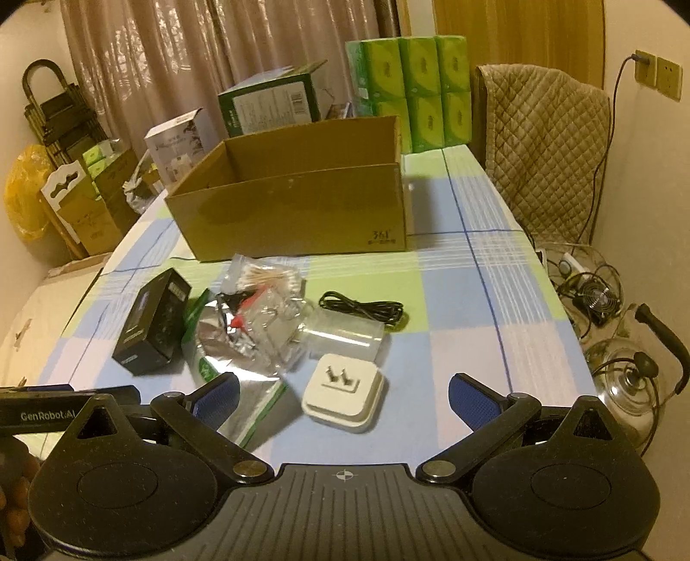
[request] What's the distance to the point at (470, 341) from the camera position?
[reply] approximately 0.31 m
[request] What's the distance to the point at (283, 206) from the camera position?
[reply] approximately 0.39 m
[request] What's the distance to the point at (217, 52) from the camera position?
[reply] approximately 1.14 m
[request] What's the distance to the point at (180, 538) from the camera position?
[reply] approximately 0.04 m
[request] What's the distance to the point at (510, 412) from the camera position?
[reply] approximately 0.08 m
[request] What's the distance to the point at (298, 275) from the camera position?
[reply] approximately 0.41 m
